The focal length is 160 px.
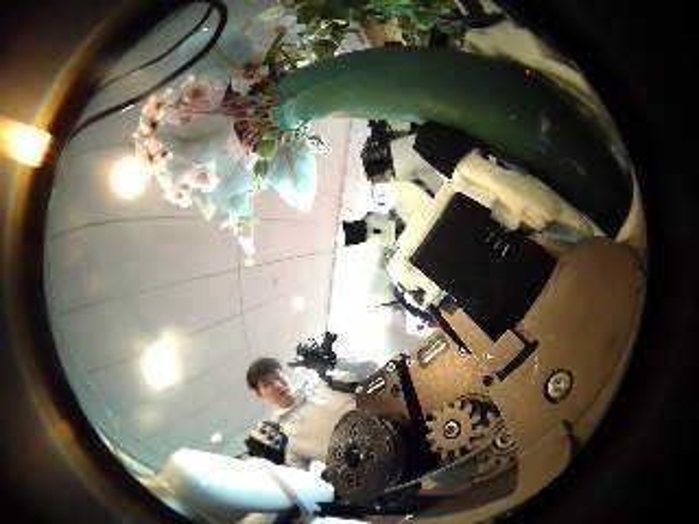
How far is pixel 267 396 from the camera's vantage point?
54.8 cm

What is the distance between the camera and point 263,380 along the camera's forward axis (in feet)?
1.86

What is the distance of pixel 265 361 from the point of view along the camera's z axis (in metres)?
0.66
